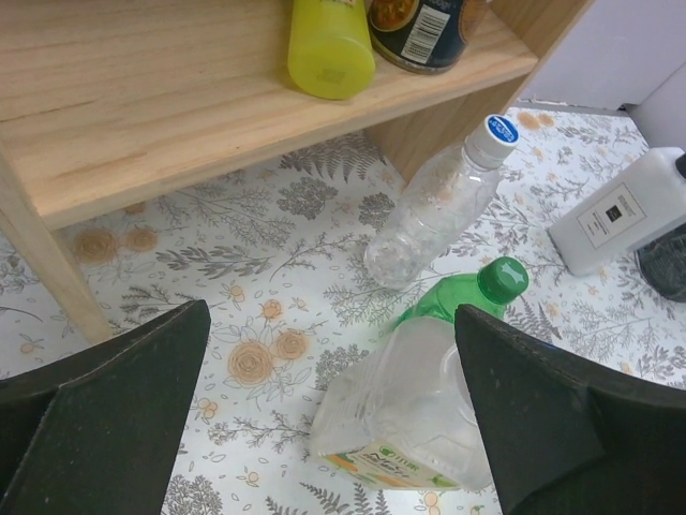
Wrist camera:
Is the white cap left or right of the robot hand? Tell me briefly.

Going by the photo, right.

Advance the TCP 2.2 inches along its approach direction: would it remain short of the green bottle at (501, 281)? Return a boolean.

true

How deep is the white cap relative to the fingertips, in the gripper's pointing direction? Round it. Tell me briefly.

6 inches forward.

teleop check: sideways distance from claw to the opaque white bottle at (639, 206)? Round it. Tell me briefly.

Something like 13 inches right.

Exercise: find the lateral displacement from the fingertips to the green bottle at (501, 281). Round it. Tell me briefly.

Roughly 5 inches right.

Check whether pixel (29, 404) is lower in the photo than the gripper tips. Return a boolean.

True.

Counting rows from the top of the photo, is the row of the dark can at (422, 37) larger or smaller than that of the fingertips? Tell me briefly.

The row number is smaller for the dark can at (422, 37).

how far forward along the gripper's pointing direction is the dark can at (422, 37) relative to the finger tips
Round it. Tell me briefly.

Something like 8 inches.

